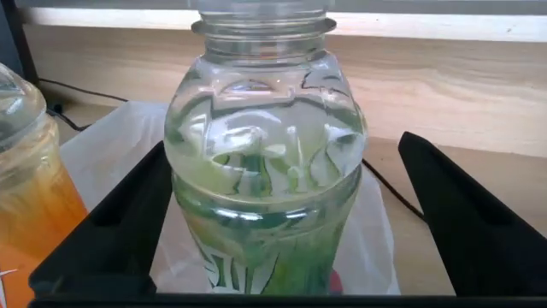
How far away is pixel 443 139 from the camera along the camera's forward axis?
1.235 ft

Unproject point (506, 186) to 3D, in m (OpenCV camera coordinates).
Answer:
(0.263, 0.038, 0.312)

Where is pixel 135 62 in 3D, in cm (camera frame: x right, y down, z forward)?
(-22.4, -14.8, 45.2)

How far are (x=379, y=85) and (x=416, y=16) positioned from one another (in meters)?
0.117

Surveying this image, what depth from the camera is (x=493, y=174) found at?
0.331 meters

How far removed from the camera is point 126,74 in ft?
1.546

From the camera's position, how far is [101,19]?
1.071 feet

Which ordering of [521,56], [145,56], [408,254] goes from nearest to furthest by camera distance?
[408,254], [521,56], [145,56]

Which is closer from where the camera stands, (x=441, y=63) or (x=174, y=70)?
(x=441, y=63)

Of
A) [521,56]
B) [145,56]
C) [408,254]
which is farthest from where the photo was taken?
[145,56]

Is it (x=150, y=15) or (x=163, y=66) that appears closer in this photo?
(x=150, y=15)

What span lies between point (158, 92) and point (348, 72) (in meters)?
0.316

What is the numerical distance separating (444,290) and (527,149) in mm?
261

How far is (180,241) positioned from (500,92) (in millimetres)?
389

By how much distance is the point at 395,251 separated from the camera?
24.8 centimetres

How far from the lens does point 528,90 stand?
1.049 ft

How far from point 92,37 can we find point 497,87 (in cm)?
57.8

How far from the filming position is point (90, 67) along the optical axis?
0.477 metres

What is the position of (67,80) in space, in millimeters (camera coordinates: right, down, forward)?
(-376, -132, 505)

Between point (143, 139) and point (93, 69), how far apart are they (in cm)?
29.1

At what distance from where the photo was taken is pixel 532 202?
29.3 cm

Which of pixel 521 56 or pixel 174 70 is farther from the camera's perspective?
pixel 174 70

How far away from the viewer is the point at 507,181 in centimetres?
31.9
